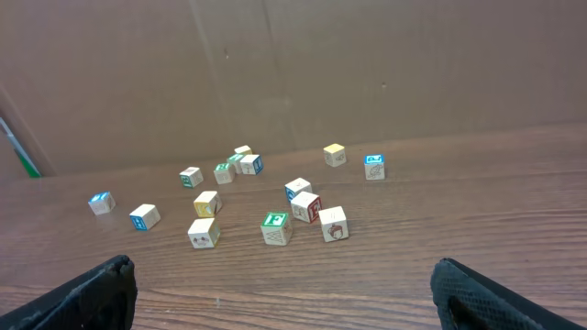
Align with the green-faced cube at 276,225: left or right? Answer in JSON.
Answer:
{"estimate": "left"}
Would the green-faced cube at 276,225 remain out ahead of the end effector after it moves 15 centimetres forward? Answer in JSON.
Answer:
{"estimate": true}
